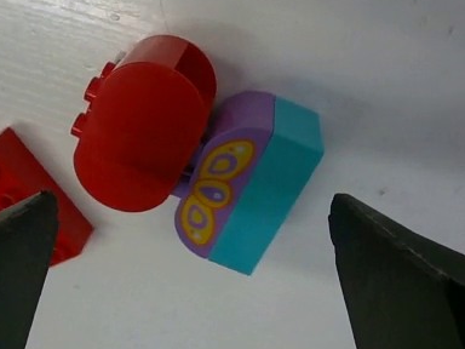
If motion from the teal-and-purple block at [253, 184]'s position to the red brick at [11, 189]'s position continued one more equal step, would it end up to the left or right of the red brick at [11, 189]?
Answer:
Left
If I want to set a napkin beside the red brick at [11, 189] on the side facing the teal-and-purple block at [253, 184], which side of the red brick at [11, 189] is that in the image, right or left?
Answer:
Right
